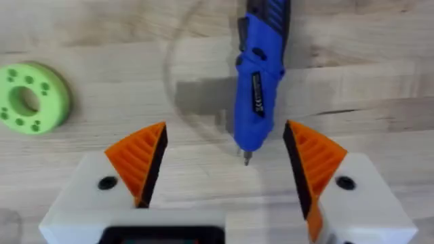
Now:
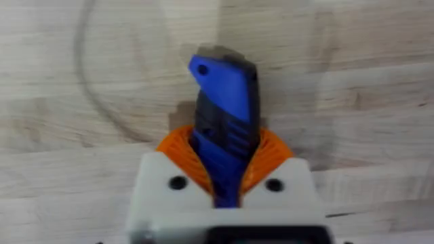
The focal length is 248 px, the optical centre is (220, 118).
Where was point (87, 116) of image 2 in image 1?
[168, 15]
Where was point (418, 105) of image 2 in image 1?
[401, 11]
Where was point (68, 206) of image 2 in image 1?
[143, 91]
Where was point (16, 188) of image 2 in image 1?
[110, 73]
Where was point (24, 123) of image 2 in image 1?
[126, 18]
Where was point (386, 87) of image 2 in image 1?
out of view
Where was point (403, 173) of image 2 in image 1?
[396, 72]
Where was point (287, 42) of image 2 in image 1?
out of view
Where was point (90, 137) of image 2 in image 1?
[167, 31]
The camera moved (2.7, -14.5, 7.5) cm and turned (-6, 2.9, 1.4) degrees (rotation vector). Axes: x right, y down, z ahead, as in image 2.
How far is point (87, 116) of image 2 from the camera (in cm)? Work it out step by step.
Same point in image 1: (168, 15)
Lens distortion: small
Without the rotation = (168, 15) rotated by (6, -2.9, -1.4) degrees = (149, -17)
Shift in y = -17 - 116 = -133 px
Pixels from centre = -17 - 118 = -135 px
Depth = (focal length · move down - pixels from centre · move ahead) / shift = (248 · (-14.5) - (-135) · 7.5) / (-133) = (-3596 - (-1012.5)) / (-133) = -2583.5 / (-133) = 19.4 cm
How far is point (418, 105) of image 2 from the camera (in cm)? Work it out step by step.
Same point in image 1: (401, 11)
Lens distortion: small
Without the rotation = (401, 11) rotated by (6, -2.9, -1.4) degrees = (388, -21)
Shift in y = -21 - 105 = -126 px
Pixels from centre = -21 - 118 = -139 px
Depth = (focal length · move down - pixels from centre · move ahead) / shift = (248 · (-14.5) - (-139) · 7.5) / (-126) = (-3596 - (-1042.5)) / (-126) = -2553.5 / (-126) = 20.3 cm
